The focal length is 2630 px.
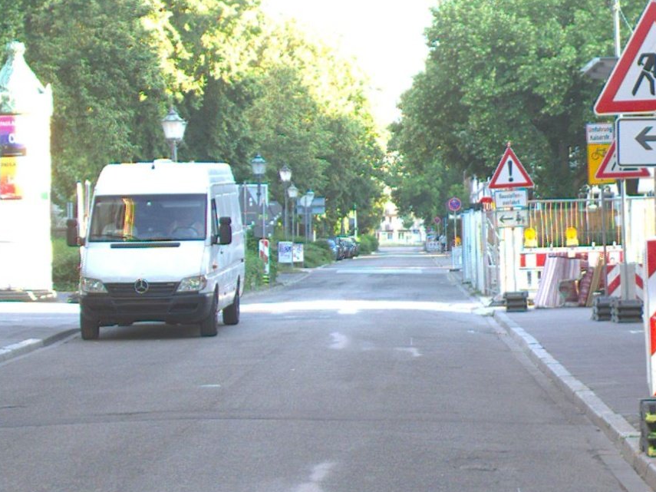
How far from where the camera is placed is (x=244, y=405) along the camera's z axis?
2195 cm

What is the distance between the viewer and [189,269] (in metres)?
36.3

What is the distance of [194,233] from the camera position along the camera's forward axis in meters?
38.0

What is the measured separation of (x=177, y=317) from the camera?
36.9 metres

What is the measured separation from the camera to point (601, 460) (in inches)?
691

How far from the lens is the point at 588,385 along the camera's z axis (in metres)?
25.4

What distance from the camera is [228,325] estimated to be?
3668 cm
